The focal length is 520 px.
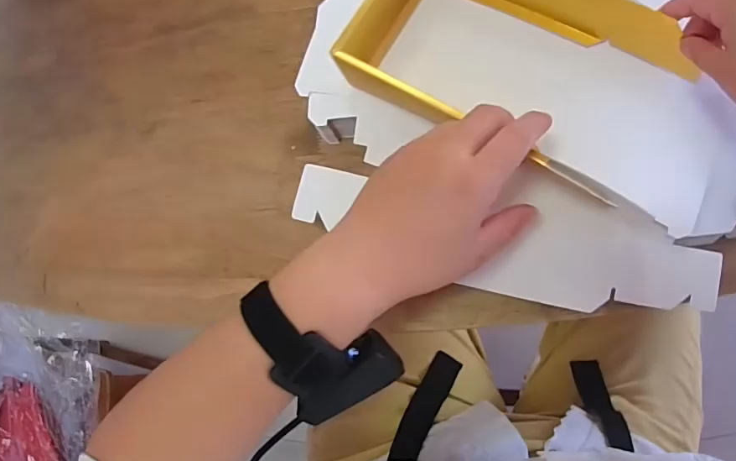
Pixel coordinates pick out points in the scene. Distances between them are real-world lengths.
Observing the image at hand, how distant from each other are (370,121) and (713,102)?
0.266 m

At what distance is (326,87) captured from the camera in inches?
15.88

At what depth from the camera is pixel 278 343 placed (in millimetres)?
263

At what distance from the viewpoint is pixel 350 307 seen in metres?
0.270

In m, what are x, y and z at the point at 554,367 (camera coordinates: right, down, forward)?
(0.212, 0.164, 0.559)

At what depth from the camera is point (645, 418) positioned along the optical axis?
44.7 centimetres

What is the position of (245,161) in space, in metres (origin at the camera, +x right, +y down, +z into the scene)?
(-0.110, -0.059, 0.450)

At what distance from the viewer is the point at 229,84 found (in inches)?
18.49

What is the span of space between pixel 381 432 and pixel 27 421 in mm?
629

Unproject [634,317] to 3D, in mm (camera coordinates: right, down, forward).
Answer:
(303, 108, 534)

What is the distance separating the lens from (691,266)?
30.7cm

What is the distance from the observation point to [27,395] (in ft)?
2.302

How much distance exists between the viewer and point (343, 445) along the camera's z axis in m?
0.486

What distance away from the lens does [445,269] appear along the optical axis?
0.279m
